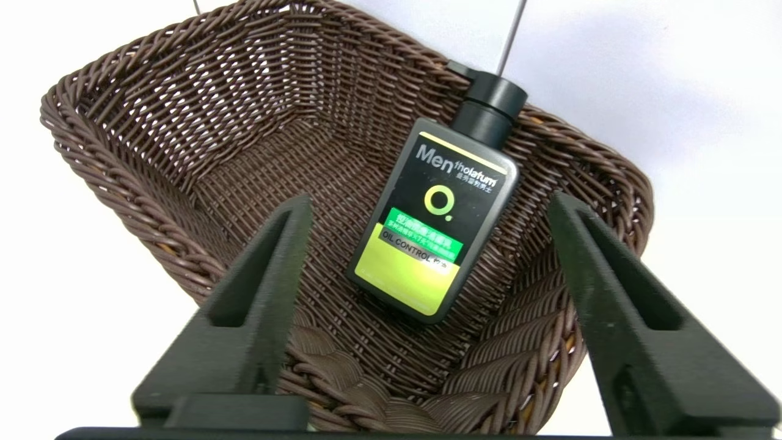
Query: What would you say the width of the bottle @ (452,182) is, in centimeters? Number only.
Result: 6.2
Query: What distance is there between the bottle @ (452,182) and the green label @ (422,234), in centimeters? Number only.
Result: 3.2
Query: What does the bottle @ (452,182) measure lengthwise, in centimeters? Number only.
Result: 13.5
